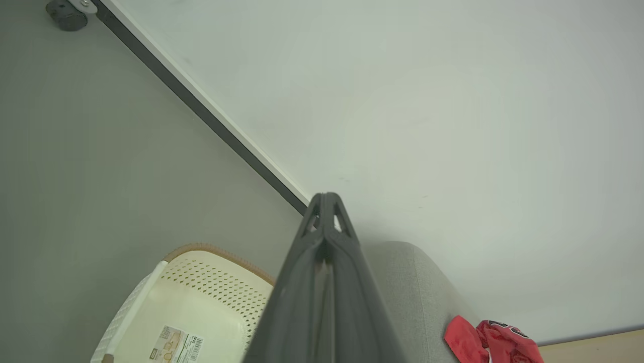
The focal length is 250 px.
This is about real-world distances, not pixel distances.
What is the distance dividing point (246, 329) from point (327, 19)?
0.66 metres

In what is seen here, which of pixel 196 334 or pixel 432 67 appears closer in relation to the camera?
pixel 196 334

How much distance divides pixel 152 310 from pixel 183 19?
575 millimetres

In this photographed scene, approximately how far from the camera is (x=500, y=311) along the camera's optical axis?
104.8 cm

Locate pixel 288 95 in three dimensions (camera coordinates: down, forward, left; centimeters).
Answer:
(-18.9, 59.1, 7.7)

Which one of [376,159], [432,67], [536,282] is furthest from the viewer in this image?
[536,282]

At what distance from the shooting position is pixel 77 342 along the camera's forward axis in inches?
12.77

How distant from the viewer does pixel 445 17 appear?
45.5 cm

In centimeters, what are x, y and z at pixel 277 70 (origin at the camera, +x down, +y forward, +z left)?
(-23.5, 56.0, 9.8)

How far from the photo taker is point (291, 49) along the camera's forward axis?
528mm

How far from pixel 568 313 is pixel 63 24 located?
74.77 inches

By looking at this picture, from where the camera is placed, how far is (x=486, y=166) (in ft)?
2.09

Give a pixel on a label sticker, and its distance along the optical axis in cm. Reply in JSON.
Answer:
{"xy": [175, 345], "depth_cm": 41.7}

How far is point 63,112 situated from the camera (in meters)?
0.42

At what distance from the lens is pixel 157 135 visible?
1.811 feet

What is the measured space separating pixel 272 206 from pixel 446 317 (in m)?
0.53

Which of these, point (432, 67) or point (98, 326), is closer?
point (98, 326)

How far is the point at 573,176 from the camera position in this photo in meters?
0.61
